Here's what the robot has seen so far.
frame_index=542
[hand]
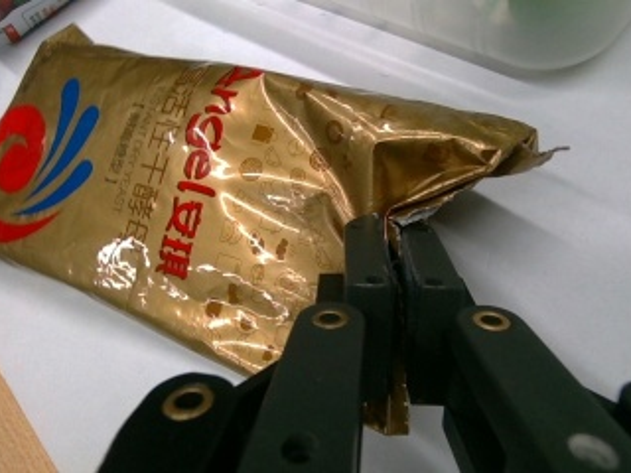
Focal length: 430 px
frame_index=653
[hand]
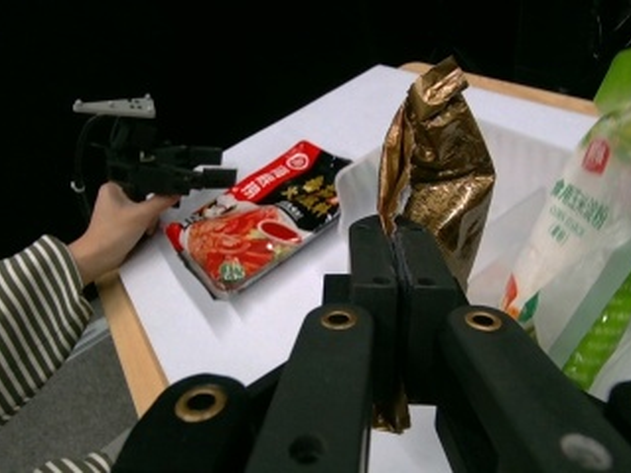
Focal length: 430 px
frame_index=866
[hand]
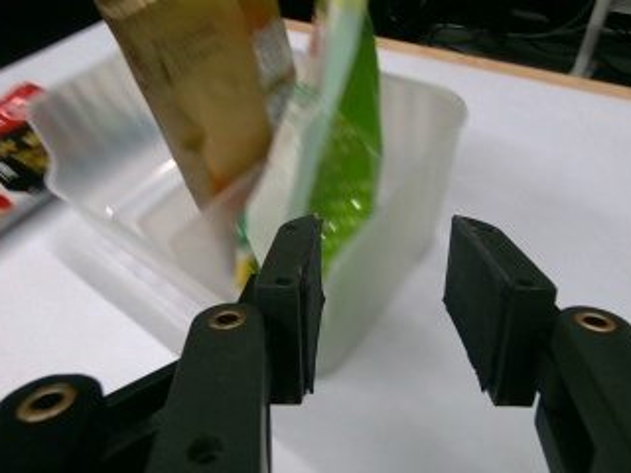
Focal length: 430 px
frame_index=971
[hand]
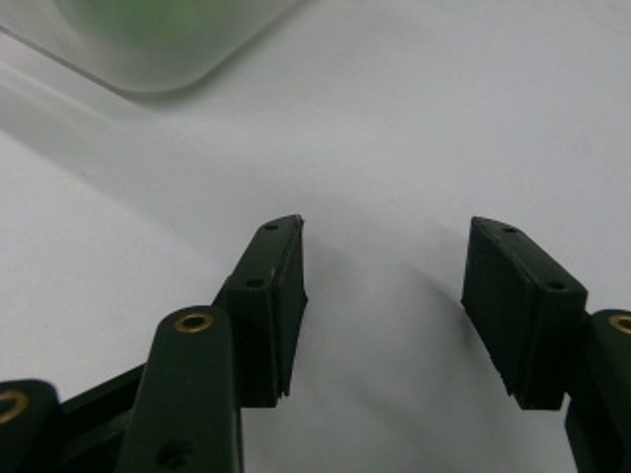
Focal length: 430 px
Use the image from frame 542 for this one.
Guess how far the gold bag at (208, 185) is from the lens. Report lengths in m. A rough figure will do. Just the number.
0.10
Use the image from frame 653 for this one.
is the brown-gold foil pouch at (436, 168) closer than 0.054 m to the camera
nope
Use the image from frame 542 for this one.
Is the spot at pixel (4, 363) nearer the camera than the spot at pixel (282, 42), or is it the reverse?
spot at pixel (4, 363)
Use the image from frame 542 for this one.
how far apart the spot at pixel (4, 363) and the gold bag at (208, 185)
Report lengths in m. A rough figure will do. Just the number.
0.10
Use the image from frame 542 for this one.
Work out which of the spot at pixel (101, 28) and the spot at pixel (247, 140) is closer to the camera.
spot at pixel (247, 140)
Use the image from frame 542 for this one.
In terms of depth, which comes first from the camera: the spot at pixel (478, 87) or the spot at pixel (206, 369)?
spot at pixel (206, 369)
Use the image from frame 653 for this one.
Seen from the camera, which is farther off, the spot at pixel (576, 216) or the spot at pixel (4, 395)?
spot at pixel (4, 395)
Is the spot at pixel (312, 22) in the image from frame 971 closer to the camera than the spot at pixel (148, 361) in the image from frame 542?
nope
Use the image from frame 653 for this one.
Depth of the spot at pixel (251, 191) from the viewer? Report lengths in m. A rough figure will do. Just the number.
0.49
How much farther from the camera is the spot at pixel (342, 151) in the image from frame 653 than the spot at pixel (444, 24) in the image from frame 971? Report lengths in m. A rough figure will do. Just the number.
0.38
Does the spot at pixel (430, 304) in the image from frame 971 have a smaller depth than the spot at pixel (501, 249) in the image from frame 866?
nope
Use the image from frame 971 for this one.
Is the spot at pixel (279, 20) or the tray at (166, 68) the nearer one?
tray at (166, 68)
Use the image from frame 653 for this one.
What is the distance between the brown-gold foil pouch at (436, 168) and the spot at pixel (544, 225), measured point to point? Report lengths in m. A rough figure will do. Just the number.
0.17
